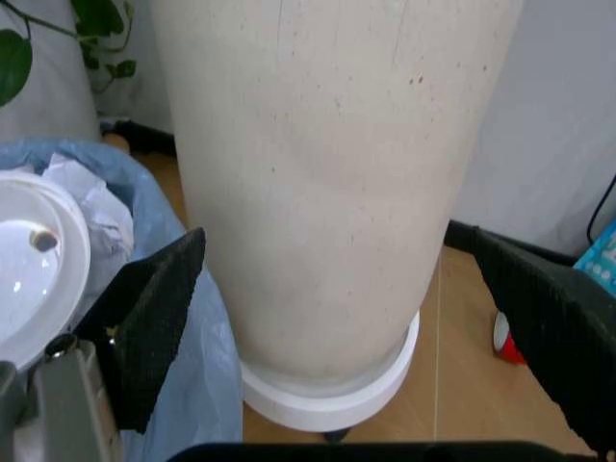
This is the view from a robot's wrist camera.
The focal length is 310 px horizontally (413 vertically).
The photo places the spot at pixel 421,218 at a depth of 0.324 metres.
The segment joining the spot at pixel 402,430 and the spot at pixel 465,377 has a length of 0.164 metres.
The spot at pixel 353,294 appears at a camera distance of 0.346 metres.
The range from the camera to the spot at pixel 561,163 is 0.672 metres.
The spot at pixel 465,377 lies at roughly 0.602 metres from the camera.
The spot at pixel 523,143 lies at a distance from the spot at pixel 561,163 of about 0.085 metres.
The range from the camera to the spot at pixel 523,143 is 0.682 metres.
The camera depth at the spot at pixel 284,329 is 0.379 metres.
